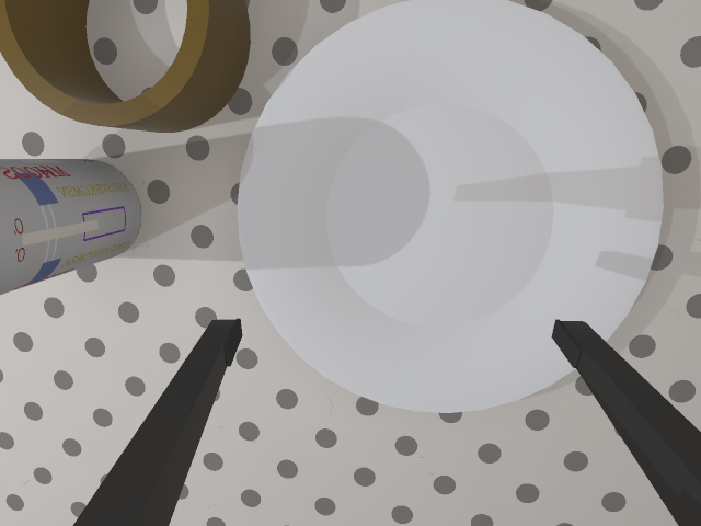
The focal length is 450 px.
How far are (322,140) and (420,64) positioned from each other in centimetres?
5.6

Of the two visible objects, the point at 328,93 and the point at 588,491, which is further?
the point at 588,491

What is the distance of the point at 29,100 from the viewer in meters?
0.24

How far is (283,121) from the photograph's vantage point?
21.0cm

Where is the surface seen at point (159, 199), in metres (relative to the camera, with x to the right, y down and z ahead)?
(-0.102, -0.034, 0.241)

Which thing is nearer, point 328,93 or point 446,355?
point 328,93

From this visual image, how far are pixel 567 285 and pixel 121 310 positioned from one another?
240mm

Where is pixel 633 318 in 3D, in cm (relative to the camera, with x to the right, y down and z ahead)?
(14.2, 2.8, 22.6)

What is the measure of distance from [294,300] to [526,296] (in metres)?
0.12

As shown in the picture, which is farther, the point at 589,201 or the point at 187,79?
the point at 589,201

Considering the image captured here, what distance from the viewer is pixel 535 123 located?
0.20 m

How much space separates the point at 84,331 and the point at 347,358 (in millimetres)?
157

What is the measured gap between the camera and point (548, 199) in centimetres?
21.5

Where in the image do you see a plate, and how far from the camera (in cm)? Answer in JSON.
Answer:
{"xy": [448, 203], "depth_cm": 22.0}

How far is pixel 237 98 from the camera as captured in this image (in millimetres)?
225

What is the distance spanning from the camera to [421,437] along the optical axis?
0.26 metres

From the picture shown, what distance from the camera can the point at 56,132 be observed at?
0.785ft

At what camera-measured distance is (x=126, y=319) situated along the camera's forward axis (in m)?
0.26
